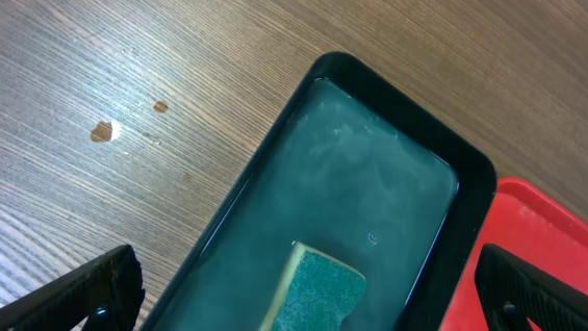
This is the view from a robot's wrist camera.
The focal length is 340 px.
Input: How far ahead, along the approach direction, is the green sponge from the gripper fingers?
1) 10.0 cm
2) 6.3 cm
3) 15.8 cm
4) 4.0 cm
Output: 1
Input: Fingertips: closer than 50 cm to the tray near (x=531, y=226)?
1) Yes
2) No
Output: 1
Input: Where do I need to move, side to side and up and down, to be pointing at the green sponge?
1) 0.9 cm to the right; 12.5 cm up
2) 0.9 cm to the right; 12.5 cm down
Output: 2
